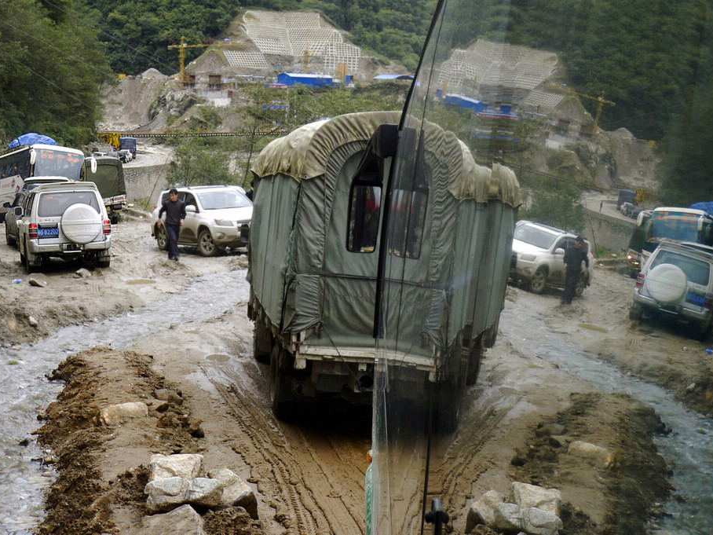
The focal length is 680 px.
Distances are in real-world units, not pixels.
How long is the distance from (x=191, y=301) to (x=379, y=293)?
12.1m

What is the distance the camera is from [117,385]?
849 cm

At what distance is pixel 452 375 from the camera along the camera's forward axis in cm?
152

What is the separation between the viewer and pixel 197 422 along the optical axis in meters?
7.43

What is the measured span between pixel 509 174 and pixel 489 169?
56 millimetres

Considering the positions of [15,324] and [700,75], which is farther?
[15,324]

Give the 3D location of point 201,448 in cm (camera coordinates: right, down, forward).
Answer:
(-157, 183, 692)

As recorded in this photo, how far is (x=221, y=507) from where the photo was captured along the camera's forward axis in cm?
534

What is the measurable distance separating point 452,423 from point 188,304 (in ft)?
43.2

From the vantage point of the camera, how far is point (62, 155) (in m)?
27.5

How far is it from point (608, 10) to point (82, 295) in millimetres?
14253

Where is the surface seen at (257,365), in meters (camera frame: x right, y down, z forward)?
(-1.42, 1.41, 9.78)

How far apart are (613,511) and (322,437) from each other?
252 inches

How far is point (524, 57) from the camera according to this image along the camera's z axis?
1280 millimetres

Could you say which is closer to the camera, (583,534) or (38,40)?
(583,534)

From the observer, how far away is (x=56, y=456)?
23.0 ft

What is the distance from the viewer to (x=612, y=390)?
1.09 meters

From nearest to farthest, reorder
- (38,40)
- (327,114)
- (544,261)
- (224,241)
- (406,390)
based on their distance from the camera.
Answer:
(544,261), (406,390), (224,241), (327,114), (38,40)

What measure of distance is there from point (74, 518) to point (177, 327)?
6.61 metres

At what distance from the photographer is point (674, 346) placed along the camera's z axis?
3.30 ft

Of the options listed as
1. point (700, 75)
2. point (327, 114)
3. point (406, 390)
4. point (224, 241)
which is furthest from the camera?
point (327, 114)

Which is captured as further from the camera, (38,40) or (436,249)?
(38,40)

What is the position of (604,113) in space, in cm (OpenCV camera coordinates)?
(41, -26, 113)
